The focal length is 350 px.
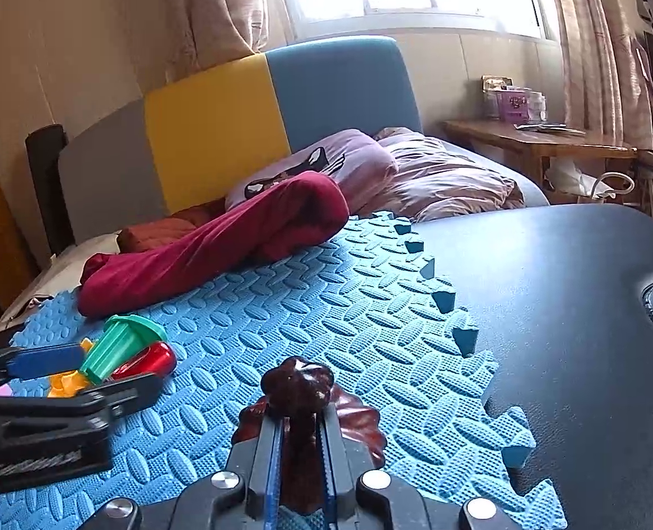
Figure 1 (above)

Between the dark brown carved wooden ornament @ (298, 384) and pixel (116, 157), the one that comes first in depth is the dark brown carved wooden ornament @ (298, 384).
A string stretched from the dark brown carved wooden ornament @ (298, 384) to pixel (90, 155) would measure 110.8 cm.
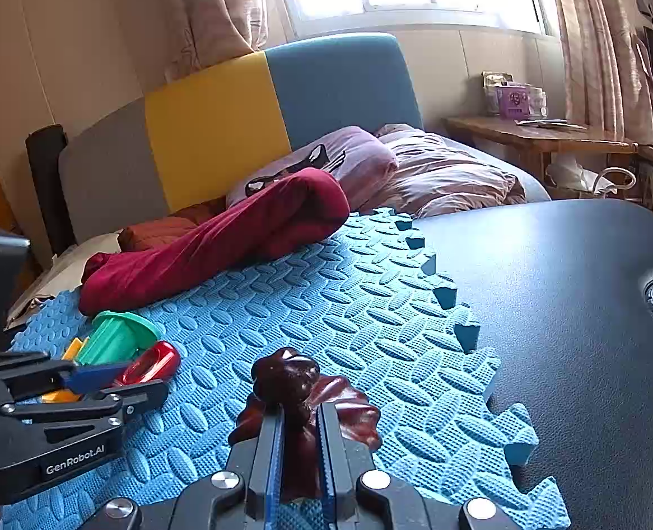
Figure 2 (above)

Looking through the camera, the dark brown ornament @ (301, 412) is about 10.6 cm away.
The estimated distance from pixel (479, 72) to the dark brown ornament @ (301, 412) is 141.7 cm.
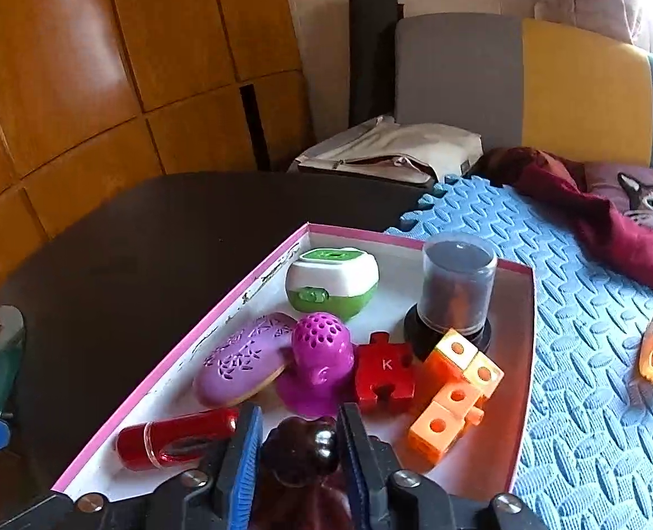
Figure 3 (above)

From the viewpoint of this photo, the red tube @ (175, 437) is 13.9 cm away.
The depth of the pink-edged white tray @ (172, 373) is 18.2 cm.
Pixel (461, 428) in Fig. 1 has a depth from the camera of 14.7 cm.
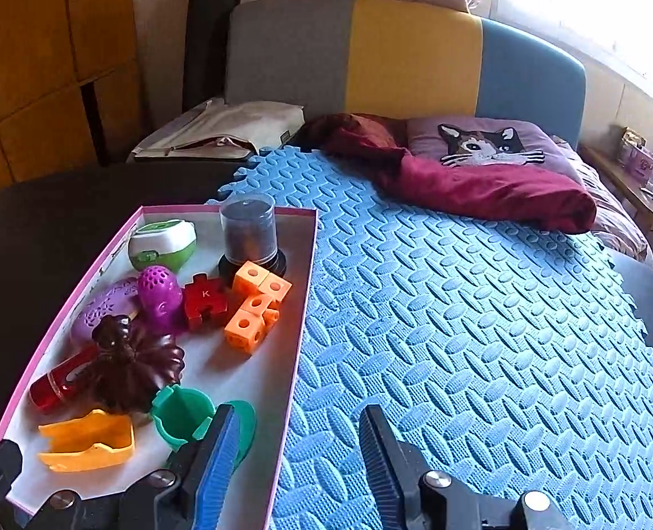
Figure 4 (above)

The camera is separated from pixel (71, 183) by 51.6 cm.
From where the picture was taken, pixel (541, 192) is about 37.5 cm away.
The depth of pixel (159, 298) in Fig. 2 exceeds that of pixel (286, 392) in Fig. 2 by 21.1 cm.
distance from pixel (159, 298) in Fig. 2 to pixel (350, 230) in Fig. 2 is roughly 21.3 cm
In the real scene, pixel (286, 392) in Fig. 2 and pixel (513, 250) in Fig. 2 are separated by 29.9 cm, point to point.
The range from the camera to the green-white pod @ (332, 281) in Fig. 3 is 19.2 cm.
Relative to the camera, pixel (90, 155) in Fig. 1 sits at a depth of 85.1 cm.
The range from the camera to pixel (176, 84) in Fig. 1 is 83.3 cm.
